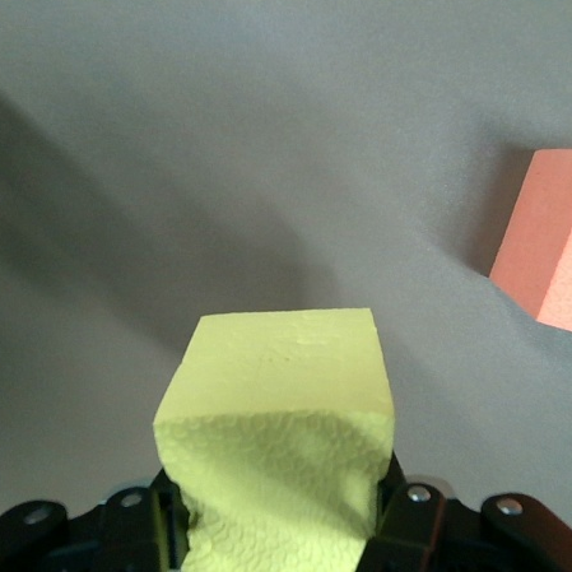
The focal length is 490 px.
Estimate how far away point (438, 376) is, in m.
0.24
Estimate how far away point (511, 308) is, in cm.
22.5
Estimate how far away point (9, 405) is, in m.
0.26
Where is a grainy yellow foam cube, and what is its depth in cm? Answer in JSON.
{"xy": [273, 426], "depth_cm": 11.4}
